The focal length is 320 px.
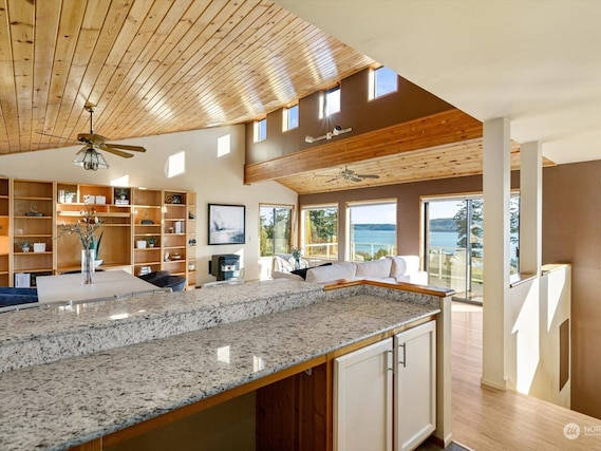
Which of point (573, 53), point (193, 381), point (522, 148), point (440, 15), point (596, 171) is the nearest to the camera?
point (193, 381)

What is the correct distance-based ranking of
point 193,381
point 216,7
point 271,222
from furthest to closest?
1. point 271,222
2. point 216,7
3. point 193,381

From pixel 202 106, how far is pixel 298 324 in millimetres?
4536

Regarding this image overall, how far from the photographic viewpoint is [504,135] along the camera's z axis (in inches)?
111

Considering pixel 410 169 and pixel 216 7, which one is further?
pixel 410 169

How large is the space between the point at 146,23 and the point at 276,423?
8.86ft

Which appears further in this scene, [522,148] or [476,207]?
[476,207]

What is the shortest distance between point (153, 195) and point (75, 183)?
1433 mm

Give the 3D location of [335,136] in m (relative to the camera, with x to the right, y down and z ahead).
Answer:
(0.66, -1.67, 6.02)

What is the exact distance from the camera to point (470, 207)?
6.08m

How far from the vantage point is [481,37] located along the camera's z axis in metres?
1.60

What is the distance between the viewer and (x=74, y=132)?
493 cm

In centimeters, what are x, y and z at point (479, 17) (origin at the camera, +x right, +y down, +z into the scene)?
(82, -96, 145)

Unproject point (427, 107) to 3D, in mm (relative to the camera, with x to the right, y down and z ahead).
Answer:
(1830, -1704, 4556)

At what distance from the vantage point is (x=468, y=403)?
2584mm

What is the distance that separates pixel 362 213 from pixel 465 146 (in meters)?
3.44

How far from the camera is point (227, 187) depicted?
825cm

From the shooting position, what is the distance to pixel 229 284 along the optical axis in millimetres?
2409

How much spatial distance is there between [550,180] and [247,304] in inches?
215

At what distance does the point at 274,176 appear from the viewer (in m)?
7.56

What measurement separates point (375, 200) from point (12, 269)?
23.3 ft

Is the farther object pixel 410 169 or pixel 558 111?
pixel 410 169

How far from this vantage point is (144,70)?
3.02 metres
